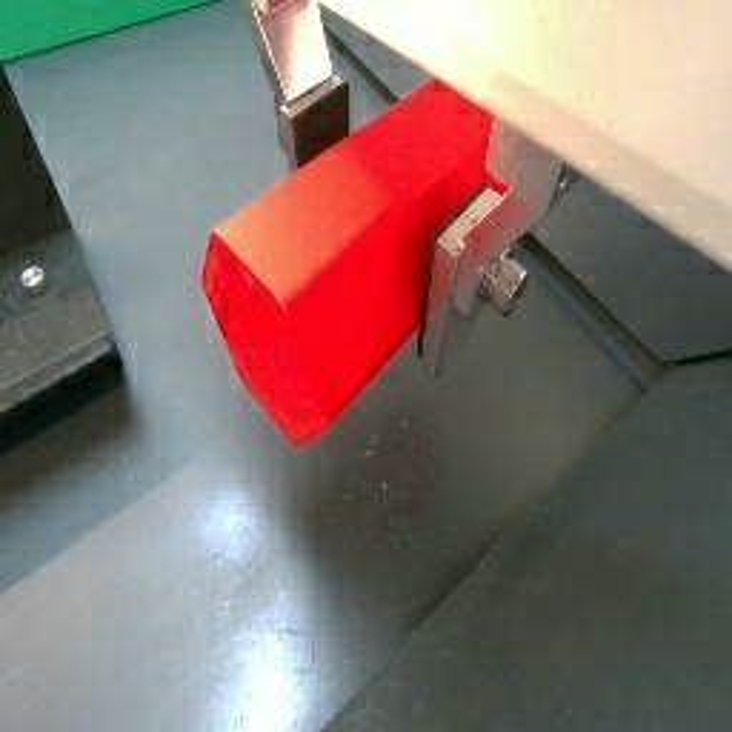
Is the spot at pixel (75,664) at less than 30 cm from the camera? yes
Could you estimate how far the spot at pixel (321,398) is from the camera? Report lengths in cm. 11.5 cm
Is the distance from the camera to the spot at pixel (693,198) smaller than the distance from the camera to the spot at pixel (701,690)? yes
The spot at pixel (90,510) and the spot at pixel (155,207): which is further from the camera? the spot at pixel (155,207)
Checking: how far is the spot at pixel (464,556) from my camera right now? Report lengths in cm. 16.9 cm
